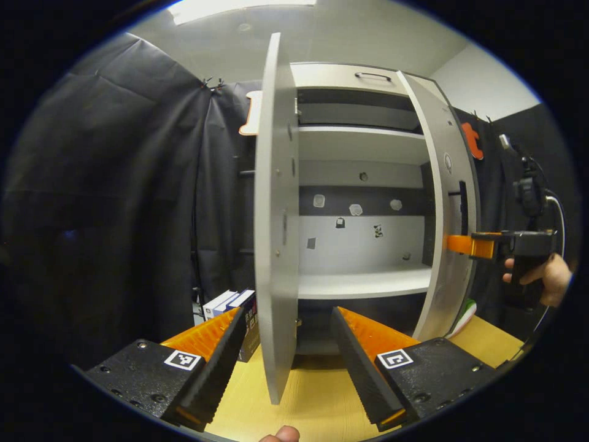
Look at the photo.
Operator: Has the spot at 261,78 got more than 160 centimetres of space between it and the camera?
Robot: no
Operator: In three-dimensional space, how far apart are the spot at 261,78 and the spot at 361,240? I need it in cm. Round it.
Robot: ~99 centimetres
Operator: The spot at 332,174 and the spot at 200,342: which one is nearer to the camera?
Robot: the spot at 200,342
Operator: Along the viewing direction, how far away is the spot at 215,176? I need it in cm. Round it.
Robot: ~75 centimetres
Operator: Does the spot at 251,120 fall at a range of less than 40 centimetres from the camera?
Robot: no
